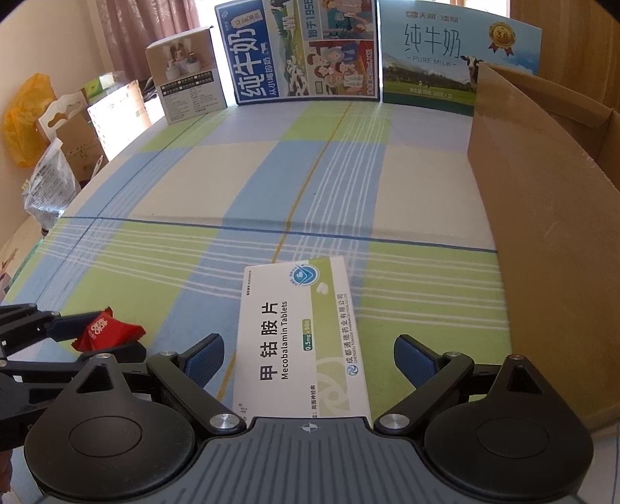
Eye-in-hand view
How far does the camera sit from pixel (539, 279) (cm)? 13.2 cm
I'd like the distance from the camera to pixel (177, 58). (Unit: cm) 39.7 cm
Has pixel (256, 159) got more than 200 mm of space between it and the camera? Yes
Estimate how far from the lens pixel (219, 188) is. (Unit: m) 0.314 m
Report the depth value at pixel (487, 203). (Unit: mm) 239 mm
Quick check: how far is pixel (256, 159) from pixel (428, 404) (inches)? 13.6 in
